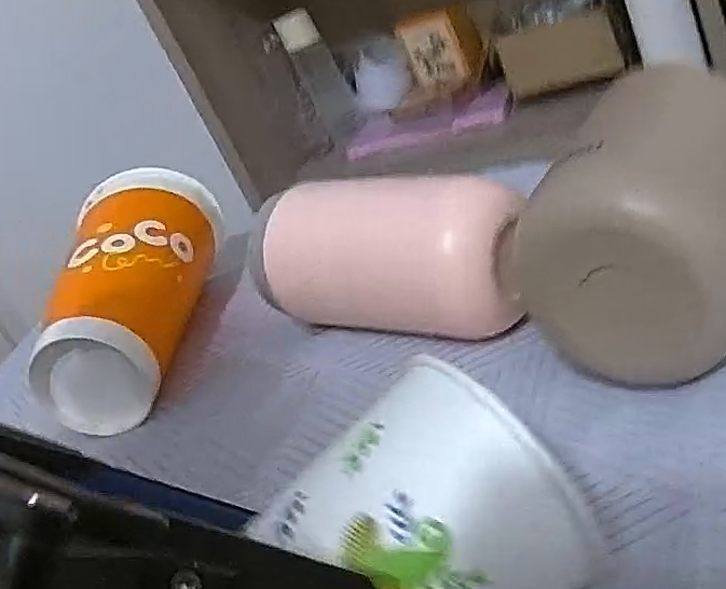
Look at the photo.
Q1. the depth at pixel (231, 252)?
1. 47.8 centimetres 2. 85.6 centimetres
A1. 1. 47.8 centimetres

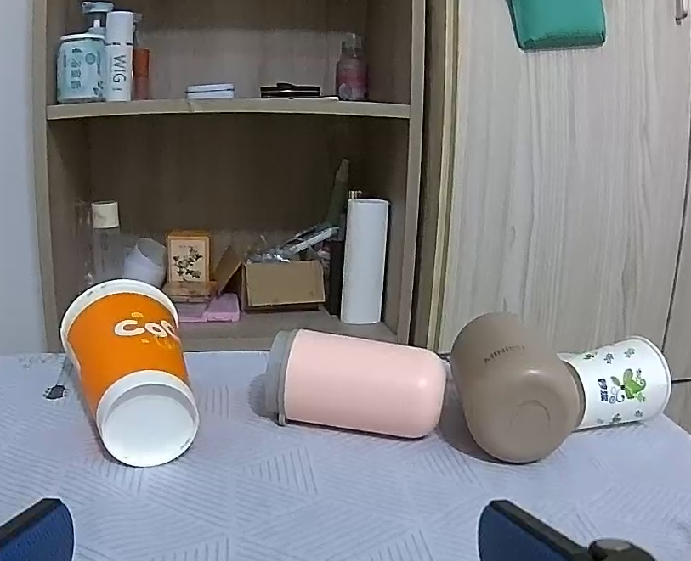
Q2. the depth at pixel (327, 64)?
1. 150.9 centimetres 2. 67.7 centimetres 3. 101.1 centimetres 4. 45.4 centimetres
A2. 3. 101.1 centimetres

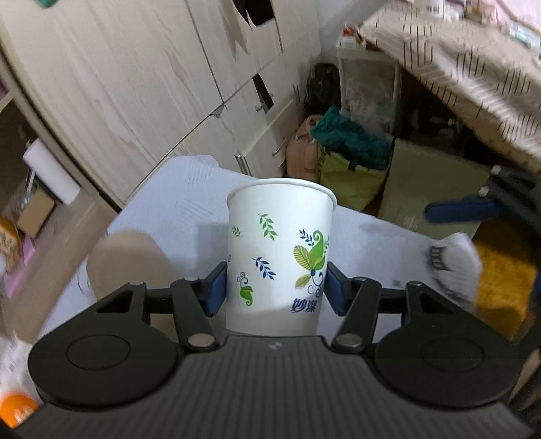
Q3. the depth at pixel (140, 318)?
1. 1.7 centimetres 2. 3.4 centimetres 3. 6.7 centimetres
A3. 3. 6.7 centimetres

